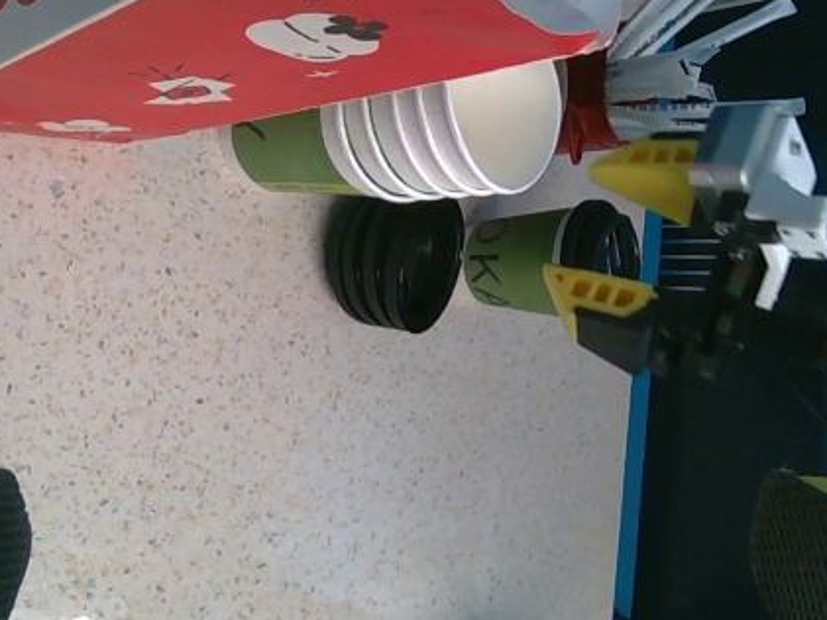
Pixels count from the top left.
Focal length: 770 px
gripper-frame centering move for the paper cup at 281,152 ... 57 millimetres left, 70 millimetres down
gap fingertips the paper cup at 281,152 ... 313 millimetres
